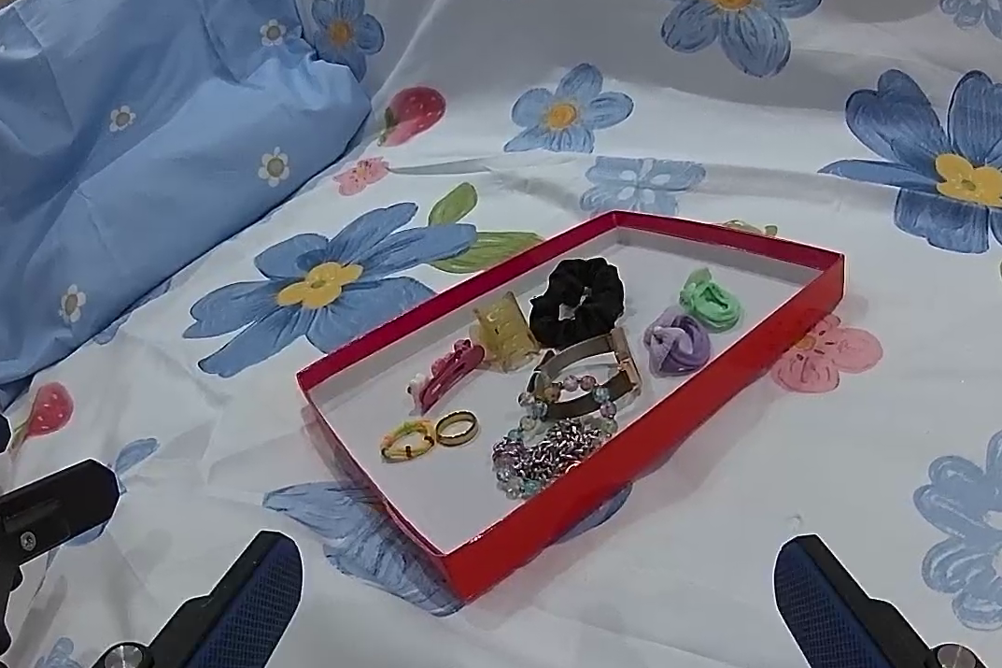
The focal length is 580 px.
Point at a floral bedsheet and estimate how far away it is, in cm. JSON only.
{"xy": [709, 103], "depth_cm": 52.6}
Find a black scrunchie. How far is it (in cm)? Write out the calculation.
Position in the image: (577, 288)
Edges: (529, 317), (622, 283)
Apparent size = √((622 − 529)² + (317 − 283)²) = 99 px
Actual size ≈ 6.6 cm
Distance from the camera = focal length × actual size ÷ apparent size = 580 × 6.6 ÷ 99 = 38.7 cm
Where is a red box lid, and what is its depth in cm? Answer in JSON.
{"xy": [526, 537], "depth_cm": 21.5}
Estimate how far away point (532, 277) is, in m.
0.436
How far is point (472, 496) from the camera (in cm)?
26.4
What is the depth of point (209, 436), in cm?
33.2
